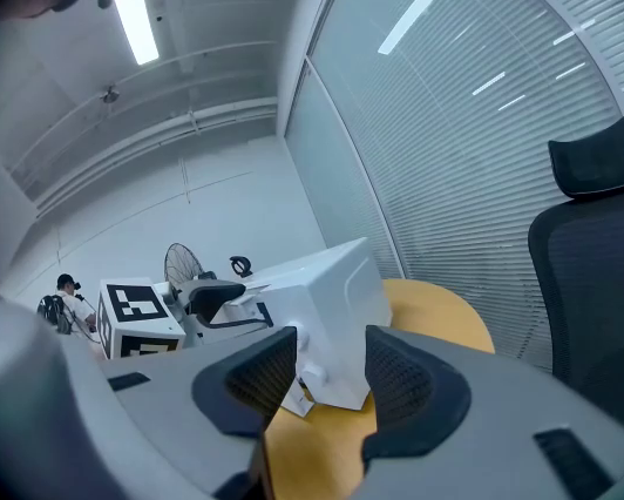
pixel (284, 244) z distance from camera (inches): 82.9
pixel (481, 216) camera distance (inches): 18.9
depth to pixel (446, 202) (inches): 23.6
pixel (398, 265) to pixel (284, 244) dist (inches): 55.1
